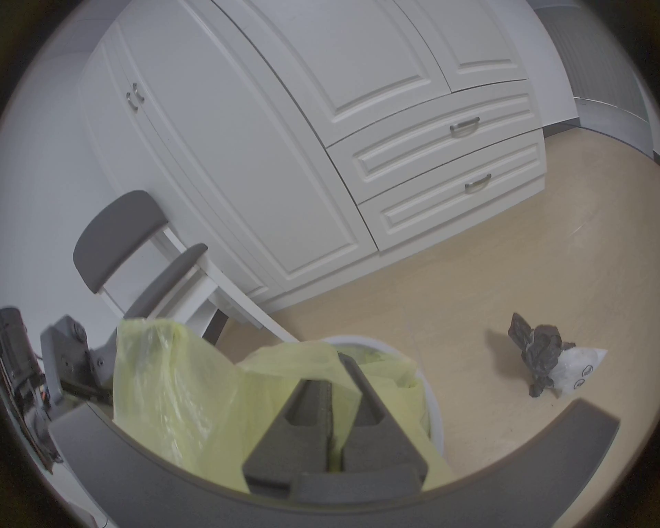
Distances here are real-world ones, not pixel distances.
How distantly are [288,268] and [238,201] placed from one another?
0.291m

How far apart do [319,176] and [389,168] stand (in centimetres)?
19.6

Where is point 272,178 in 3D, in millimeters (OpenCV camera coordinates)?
(-162, -244, 463)

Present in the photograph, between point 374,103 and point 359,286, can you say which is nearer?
point 374,103

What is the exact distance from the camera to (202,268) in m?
0.309

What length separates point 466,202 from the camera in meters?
0.478

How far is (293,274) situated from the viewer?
2.182 feet

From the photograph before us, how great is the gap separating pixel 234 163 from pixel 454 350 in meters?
0.735

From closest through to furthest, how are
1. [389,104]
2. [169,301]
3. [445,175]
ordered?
[169,301] < [389,104] < [445,175]

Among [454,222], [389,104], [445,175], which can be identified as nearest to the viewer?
[389,104]

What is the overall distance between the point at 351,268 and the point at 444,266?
316 millimetres

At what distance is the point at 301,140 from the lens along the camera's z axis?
406mm

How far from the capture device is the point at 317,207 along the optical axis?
51.4 cm

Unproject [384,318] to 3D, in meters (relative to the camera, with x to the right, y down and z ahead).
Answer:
(0.156, 0.154, 0.488)

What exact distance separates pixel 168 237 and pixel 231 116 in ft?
1.517

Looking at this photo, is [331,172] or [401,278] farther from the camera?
[401,278]

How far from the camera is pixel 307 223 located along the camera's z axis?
54.4 cm

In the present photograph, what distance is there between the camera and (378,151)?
0.417 metres

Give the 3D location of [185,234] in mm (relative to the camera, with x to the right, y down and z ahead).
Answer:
(-550, -113, 559)

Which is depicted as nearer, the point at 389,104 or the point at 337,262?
the point at 389,104

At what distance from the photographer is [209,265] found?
1.047ft

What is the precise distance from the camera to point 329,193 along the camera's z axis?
0.489 metres

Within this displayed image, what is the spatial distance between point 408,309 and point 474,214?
421 mm
